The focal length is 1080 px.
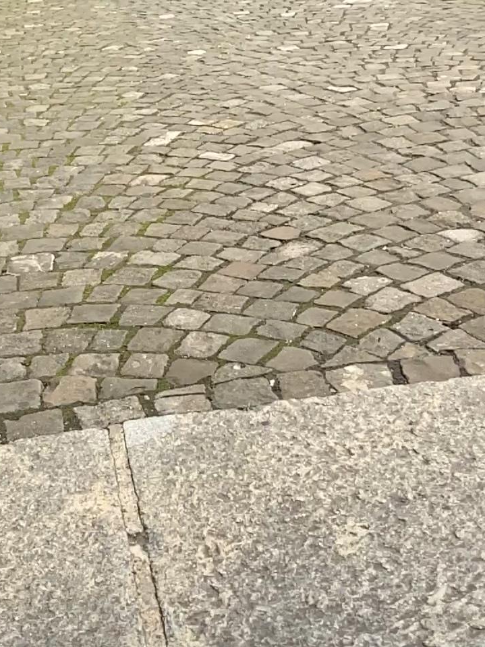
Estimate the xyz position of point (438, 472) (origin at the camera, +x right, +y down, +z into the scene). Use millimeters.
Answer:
(260, 197, 1465)

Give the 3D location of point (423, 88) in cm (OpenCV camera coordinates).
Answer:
(59, -77, 353)

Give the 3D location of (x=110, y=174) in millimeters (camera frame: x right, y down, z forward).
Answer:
(-361, -407, 2895)

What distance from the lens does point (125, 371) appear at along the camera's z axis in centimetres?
183

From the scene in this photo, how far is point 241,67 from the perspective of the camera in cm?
400

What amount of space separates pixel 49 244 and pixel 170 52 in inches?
88.6

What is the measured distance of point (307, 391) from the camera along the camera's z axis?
5.66ft

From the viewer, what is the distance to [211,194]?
2.67 metres

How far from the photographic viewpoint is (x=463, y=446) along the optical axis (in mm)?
1522

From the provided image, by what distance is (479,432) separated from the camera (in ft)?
5.11

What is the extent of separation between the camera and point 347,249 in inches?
89.9

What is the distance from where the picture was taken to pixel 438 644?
120 cm

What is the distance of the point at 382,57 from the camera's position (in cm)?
401
